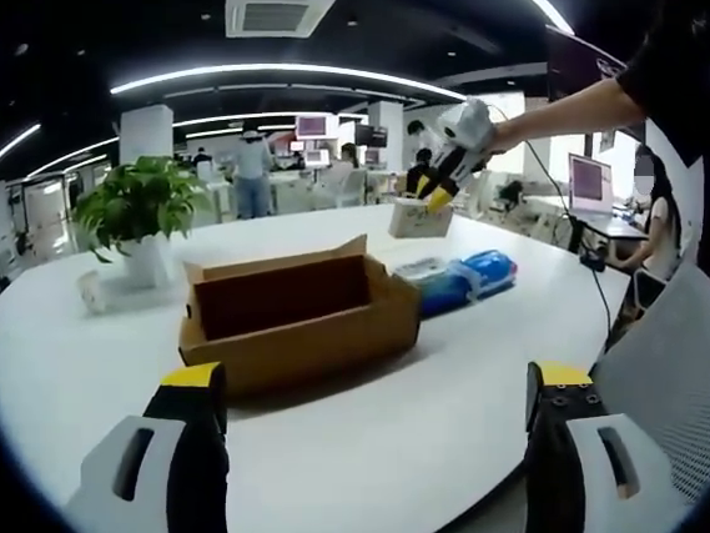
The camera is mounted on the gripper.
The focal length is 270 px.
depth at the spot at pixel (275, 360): 0.265 m
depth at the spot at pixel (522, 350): 0.320 m
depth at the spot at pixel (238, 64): 2.959 m
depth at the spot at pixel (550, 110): 0.280 m
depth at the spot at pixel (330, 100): 5.836 m
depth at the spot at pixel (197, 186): 0.573 m
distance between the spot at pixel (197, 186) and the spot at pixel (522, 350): 0.771 m
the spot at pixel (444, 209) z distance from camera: 0.434 m
